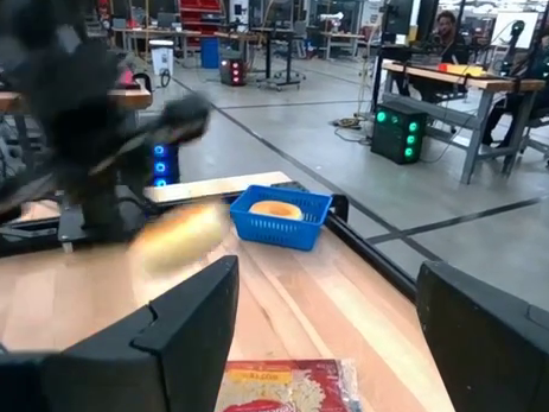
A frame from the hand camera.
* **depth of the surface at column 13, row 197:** 26.8 centimetres
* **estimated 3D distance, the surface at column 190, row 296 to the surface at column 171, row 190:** 75.0 centimetres
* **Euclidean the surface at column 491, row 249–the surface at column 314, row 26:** 463.0 centimetres
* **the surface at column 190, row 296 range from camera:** 7.9 centimetres
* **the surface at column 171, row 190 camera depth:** 80.1 centimetres
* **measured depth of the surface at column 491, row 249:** 224.6 centimetres
